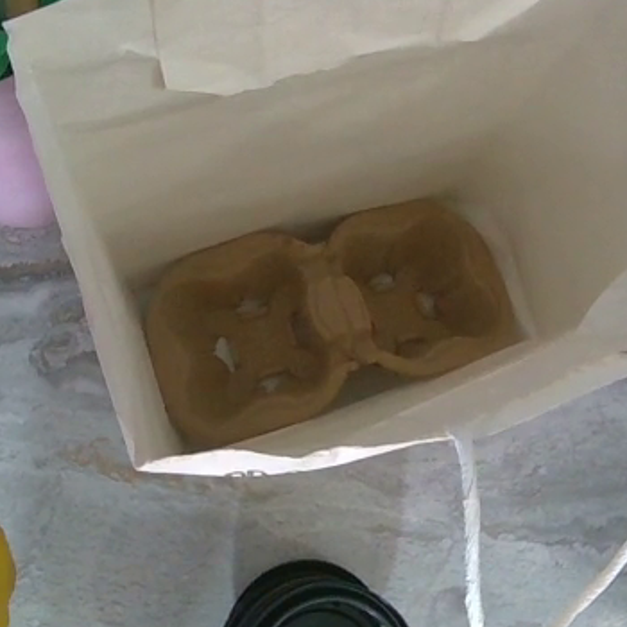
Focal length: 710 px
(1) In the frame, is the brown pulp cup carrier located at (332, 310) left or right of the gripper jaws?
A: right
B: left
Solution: B
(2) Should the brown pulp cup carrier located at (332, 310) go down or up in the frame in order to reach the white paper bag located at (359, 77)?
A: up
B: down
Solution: A
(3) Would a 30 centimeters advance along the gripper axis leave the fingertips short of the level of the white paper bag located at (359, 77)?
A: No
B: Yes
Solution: A
